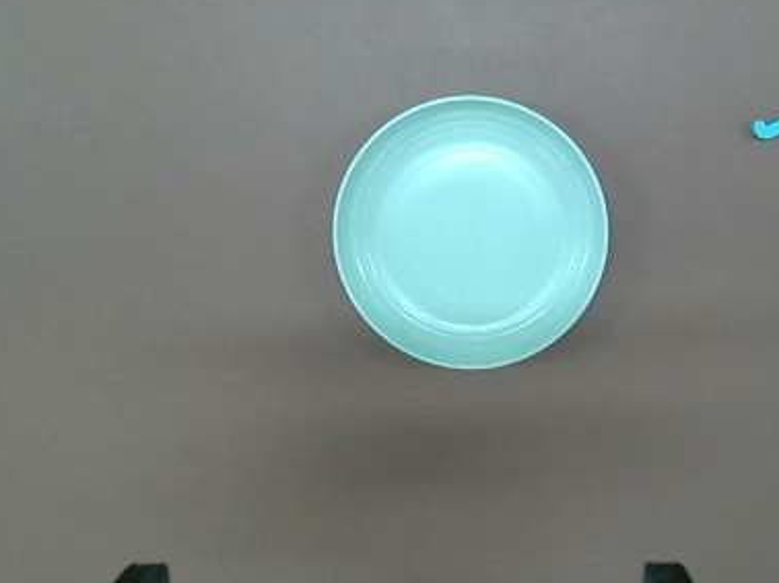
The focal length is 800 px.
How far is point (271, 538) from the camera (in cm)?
64.1
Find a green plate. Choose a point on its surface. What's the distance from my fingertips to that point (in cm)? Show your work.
Where the fingertips would meet: at (409, 580), depth ≈ 16.4 cm
Green plate: at (470, 233), depth ≈ 59.3 cm
Forward = object depth - fingertip depth = 59.3 - 16.4 = 42.9 cm
Right of the fingertips ≈ 1.9 cm
Down from the fingertips ≈ -9.6 cm
Straight-line distance = sqrt(forward^2 + right^2 + down^2) = sqrt(42.9^2 + 1.9^2 + (-9.6)^2) = 44.0 cm
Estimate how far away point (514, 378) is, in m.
0.62
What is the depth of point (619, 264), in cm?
60.1
